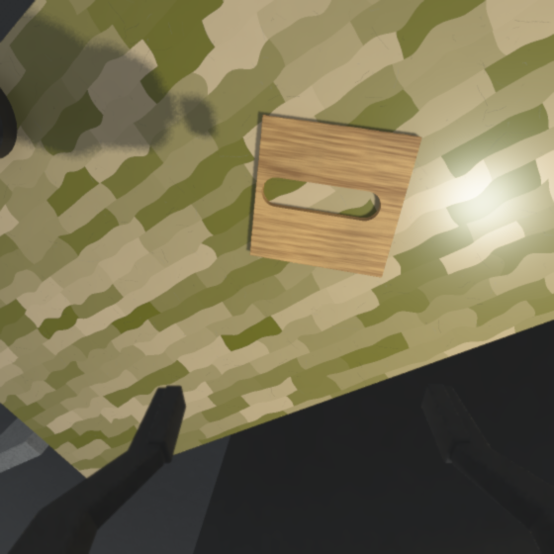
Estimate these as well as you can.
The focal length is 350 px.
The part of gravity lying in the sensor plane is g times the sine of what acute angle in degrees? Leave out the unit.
28
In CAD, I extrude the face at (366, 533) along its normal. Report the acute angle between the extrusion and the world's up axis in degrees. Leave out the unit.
90
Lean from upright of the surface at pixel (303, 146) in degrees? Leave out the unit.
90
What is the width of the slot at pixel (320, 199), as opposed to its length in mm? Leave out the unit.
28
